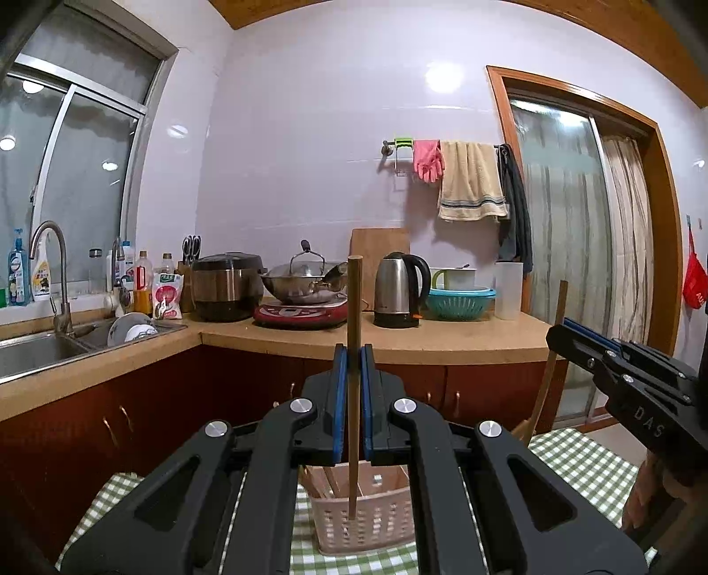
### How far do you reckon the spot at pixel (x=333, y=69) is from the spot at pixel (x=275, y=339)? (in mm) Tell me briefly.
Just about 1421 mm.

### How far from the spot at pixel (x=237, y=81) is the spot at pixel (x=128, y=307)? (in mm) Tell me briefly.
Roughly 1500 mm.

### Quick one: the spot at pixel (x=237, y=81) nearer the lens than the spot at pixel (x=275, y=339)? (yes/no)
no

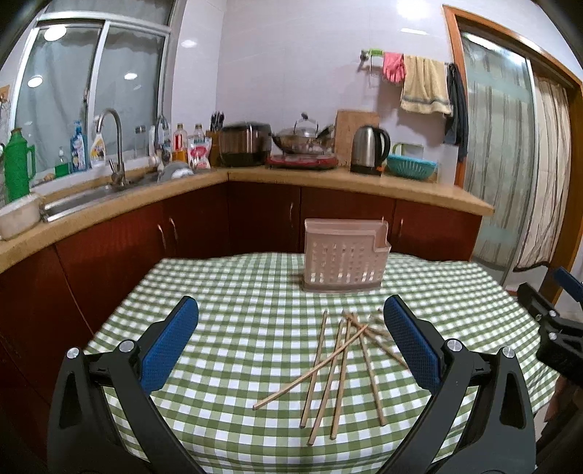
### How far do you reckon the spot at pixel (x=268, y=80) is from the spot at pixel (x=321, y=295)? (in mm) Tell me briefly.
Just about 1437 mm.

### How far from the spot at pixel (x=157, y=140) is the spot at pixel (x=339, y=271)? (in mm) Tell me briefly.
Roughly 1201 mm.

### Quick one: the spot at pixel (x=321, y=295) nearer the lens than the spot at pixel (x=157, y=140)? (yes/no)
yes

